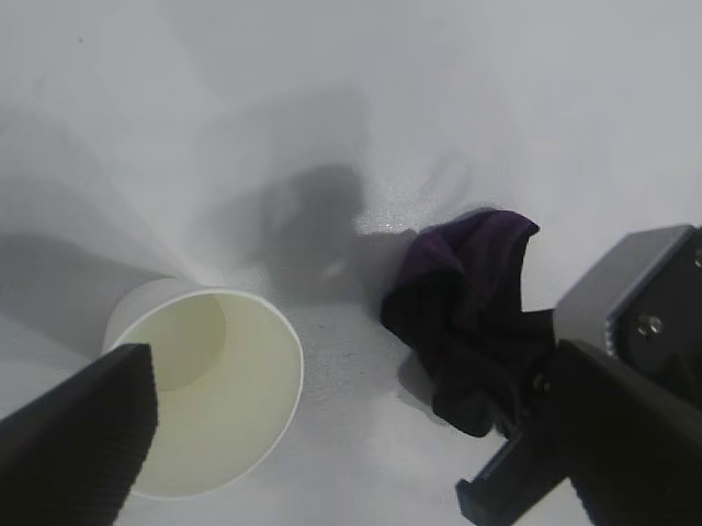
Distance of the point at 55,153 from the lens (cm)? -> 22.6
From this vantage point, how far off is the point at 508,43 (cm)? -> 32.6
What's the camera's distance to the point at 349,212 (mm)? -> 292
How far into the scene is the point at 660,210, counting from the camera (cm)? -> 40.2
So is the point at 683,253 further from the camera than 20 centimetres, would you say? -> no
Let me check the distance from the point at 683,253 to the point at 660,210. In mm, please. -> 282
